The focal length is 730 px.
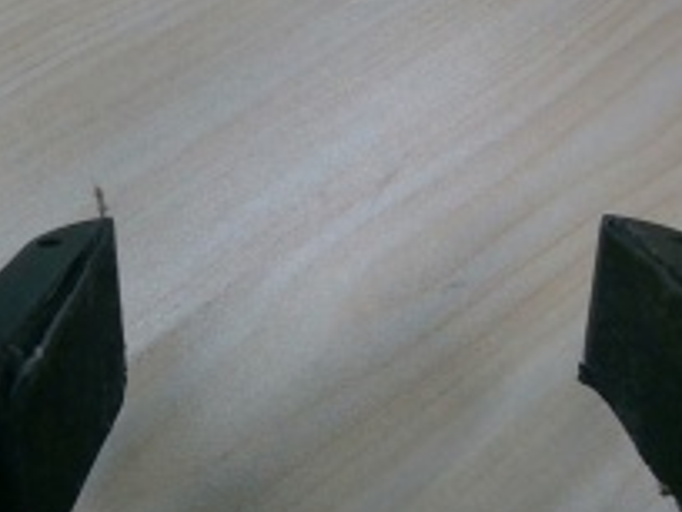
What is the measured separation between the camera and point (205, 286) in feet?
0.41

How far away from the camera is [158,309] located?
12.2 centimetres

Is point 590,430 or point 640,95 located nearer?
point 590,430

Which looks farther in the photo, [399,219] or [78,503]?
[399,219]

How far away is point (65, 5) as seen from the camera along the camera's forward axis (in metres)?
0.14

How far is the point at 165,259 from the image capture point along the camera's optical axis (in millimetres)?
125

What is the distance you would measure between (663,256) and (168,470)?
0.08 metres

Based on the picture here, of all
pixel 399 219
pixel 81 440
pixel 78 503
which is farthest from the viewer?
pixel 399 219

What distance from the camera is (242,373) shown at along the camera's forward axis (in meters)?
0.12

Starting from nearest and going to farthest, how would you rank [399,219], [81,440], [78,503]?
[81,440]
[78,503]
[399,219]

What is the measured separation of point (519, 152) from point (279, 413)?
68 mm

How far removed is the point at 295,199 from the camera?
133 mm

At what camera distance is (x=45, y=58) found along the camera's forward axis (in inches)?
5.40

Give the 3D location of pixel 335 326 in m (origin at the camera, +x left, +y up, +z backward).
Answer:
(0.001, -0.012, -0.125)

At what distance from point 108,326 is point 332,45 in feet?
0.27

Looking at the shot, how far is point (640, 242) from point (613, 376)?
0.02m

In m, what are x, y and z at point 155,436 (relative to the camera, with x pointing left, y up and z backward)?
(0.029, -0.028, -0.114)

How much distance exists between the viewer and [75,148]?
131 millimetres

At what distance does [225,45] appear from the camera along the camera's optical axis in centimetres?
14.4

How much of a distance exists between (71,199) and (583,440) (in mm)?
96

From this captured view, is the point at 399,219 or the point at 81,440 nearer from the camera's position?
the point at 81,440

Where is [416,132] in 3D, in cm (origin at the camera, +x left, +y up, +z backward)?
(-1.4, 2.4, -14.2)

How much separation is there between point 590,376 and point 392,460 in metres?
0.04
